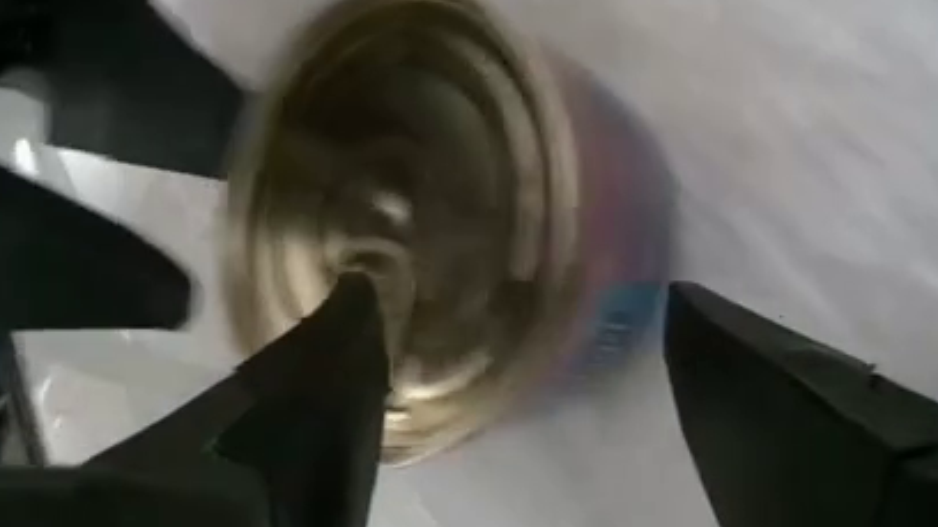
* **in-plane offset from the gripper axis to the silver-lidded can at pixel (x=444, y=169):** left by 13 mm, up by 12 mm
* **jaw tips to the silver-lidded can at pixel (x=444, y=169) forward along the gripper's pointing direction:** 25 mm
